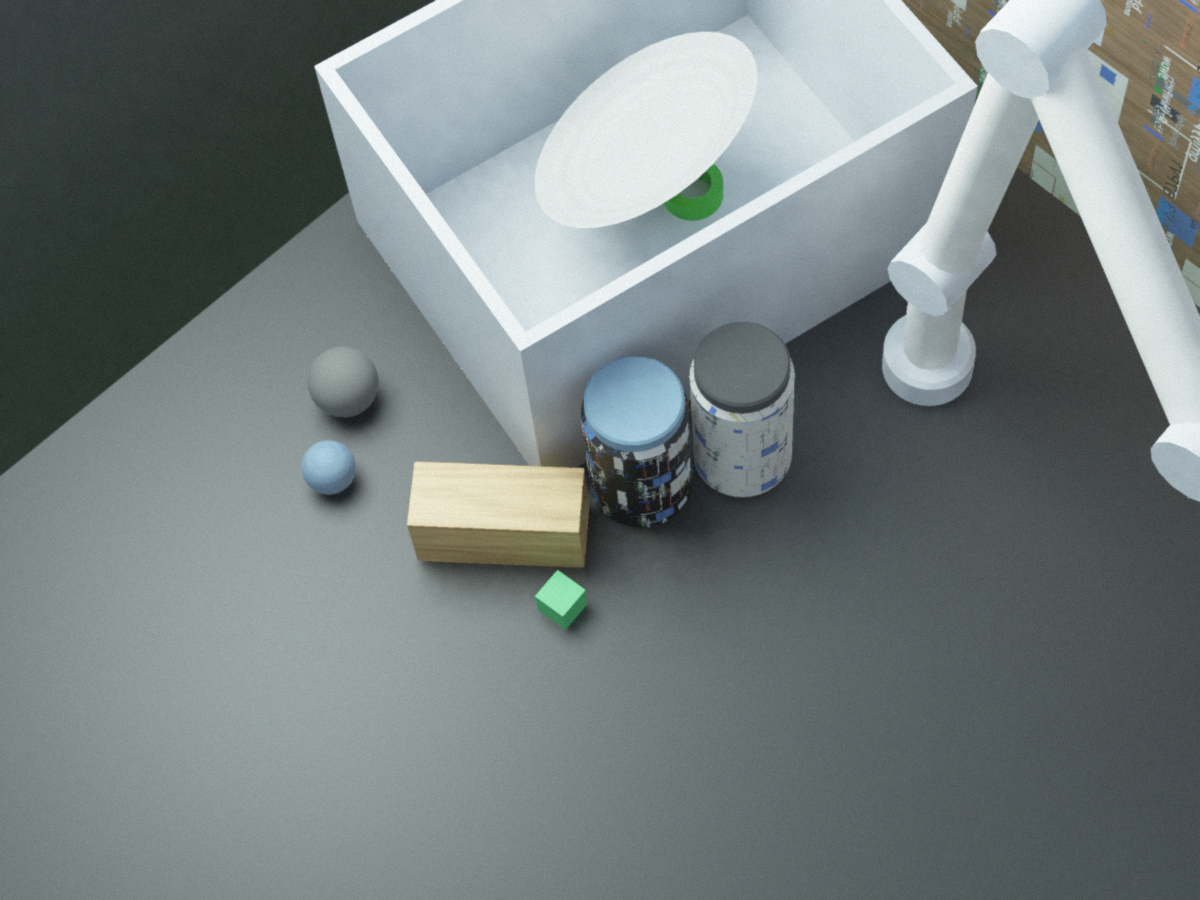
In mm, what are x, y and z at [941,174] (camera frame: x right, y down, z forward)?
(266, -214, 1839)

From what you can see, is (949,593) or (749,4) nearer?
(949,593)

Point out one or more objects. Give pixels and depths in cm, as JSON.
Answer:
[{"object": "cube", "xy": [561, 600], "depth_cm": 179.8}]

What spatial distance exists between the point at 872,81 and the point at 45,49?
0.709m

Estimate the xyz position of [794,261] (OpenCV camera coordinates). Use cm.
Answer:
(14.9, -14.5, 181.2)

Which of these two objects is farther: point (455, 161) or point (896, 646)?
point (455, 161)

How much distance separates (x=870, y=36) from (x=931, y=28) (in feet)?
1.053

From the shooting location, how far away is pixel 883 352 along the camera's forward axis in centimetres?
188.5

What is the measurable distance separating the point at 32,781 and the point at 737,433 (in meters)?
0.593

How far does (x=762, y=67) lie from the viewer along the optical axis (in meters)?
2.040

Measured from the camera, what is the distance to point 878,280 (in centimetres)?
192.6

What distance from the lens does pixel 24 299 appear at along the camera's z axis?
224.2 centimetres

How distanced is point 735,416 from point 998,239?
0.347m

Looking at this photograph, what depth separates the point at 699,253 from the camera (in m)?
1.715

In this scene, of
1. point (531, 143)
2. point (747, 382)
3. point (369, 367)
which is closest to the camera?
point (747, 382)

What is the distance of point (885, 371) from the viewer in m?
1.885

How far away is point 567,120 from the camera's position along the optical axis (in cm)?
191.6

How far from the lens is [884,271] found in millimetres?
1919
